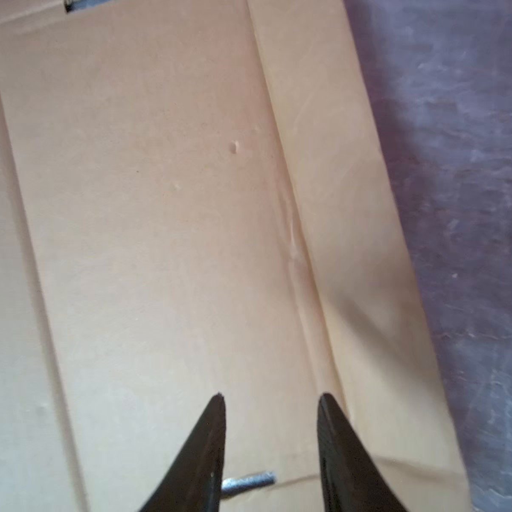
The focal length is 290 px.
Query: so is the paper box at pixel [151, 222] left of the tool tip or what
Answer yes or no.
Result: yes
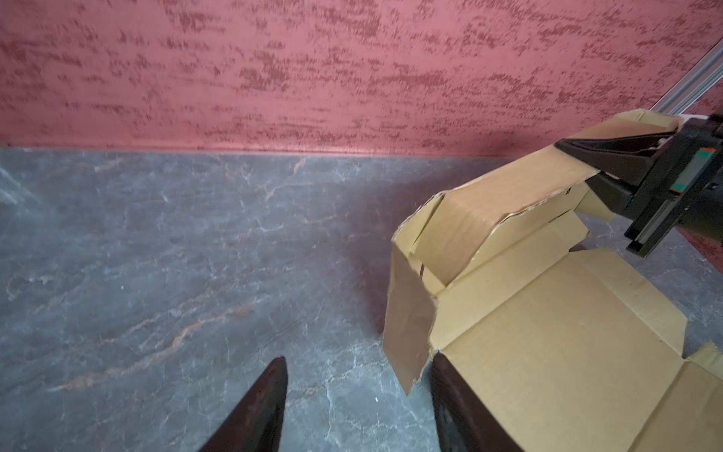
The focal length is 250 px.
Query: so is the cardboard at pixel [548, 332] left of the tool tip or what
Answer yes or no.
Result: no
